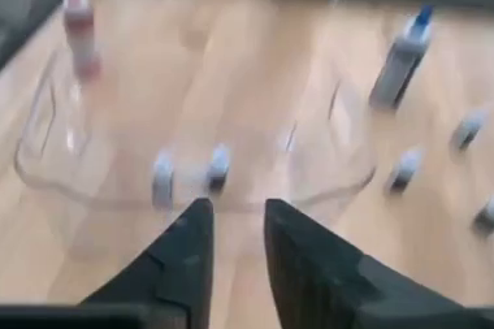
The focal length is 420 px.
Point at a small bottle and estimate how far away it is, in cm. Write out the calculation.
Location: (410, 46)
Edge pixels: (380, 106), (430, 6)
Size in the image = sqrt((430 - 380)^2 + (106 - 6)^2) = 112 px
True size: about 11.7 cm
Distance = focal length * true size / size in the image = 420 * 11.7 / 112 = 43.9 cm
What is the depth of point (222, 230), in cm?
36.8
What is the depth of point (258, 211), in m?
0.384
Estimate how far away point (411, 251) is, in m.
0.361
